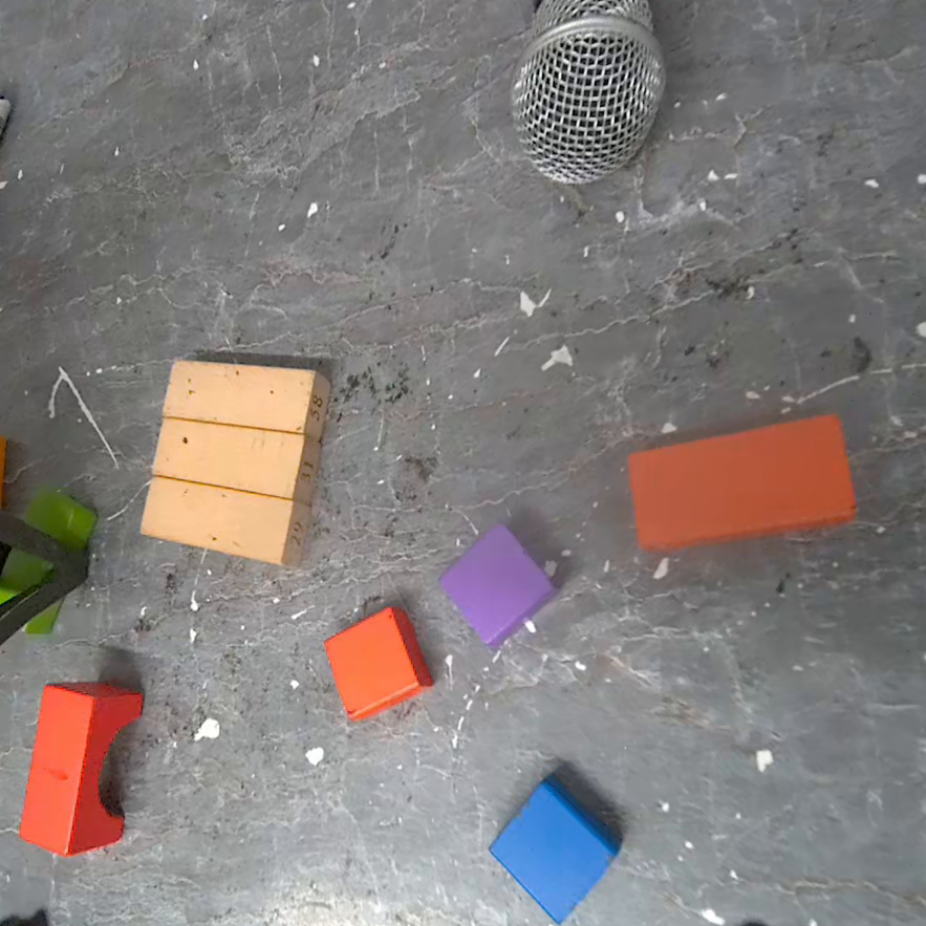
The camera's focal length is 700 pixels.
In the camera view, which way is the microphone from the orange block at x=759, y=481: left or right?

left

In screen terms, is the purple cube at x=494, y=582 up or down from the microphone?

down

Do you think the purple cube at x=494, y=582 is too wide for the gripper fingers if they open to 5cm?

no

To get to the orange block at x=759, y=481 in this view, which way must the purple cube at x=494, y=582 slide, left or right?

right

